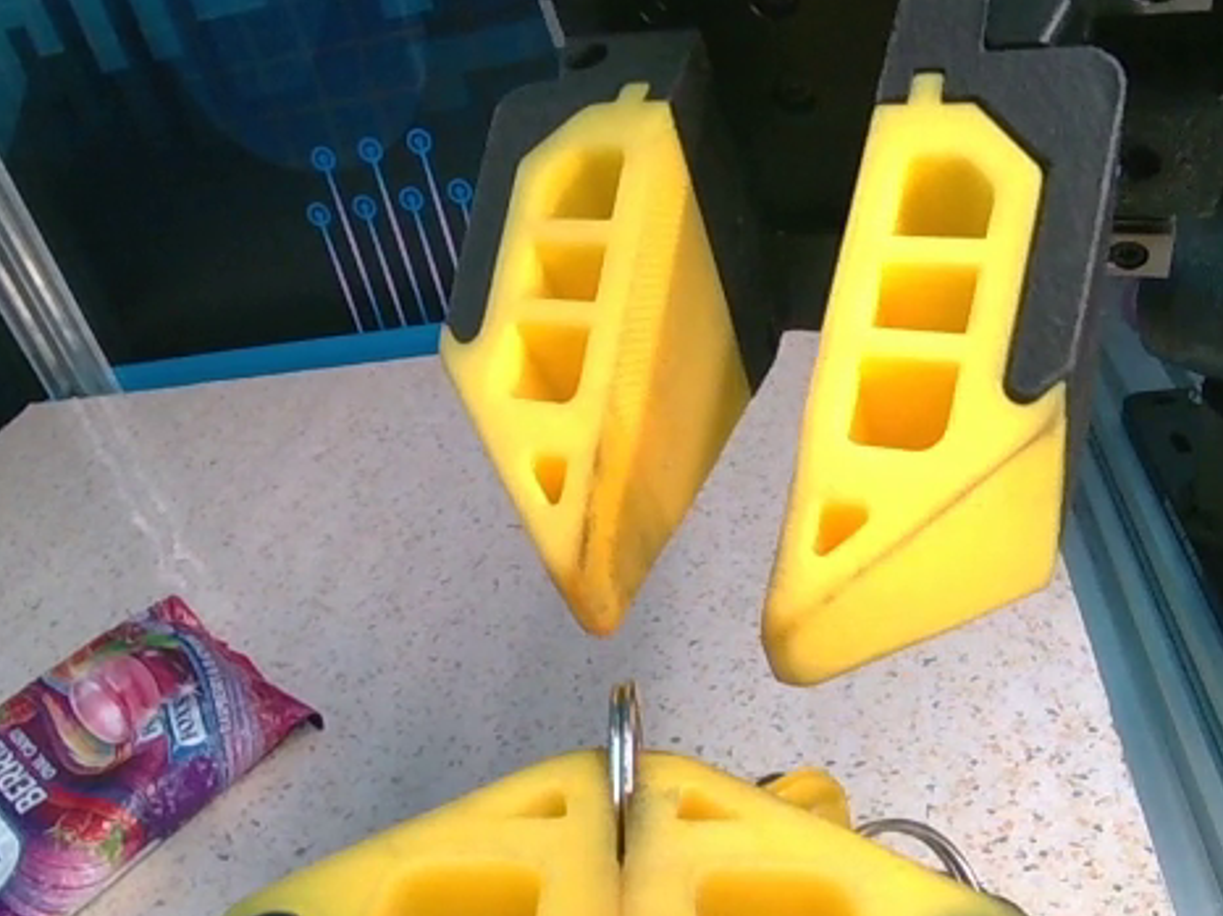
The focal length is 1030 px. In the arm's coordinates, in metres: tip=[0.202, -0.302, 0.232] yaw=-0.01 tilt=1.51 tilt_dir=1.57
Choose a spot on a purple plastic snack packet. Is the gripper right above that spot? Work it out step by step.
Purple plastic snack packet: at (11, 828)
Going straight down, the gripper lands: below the image
Error right in the image ≈ -0.274 m
Error up in the image ≈ 0.184 m
Image right, in the arm's axes = (cos(yaw), sin(yaw)) = (cos(-0.01), sin(-0.01)) = (1.000, -0.010)
Image up, in the arm's axes = (-sin(yaw), cos(yaw)) = (0.010, 1.000)
Move = error right × image right + error up × image up = -0.274 × (1.000, -0.010) + 0.184 × (0.010, 1.000) = (-0.272, 0.187) m
Target = tip + move = (0.202, -0.302) + (-0.272, 0.187) = (-0.070, -0.115) m
Length of the move = √((-0.272)² + 0.187²) = 0.330 m
Lined up (within 0.02 m)? 0.330 ≥ 0.02, so no
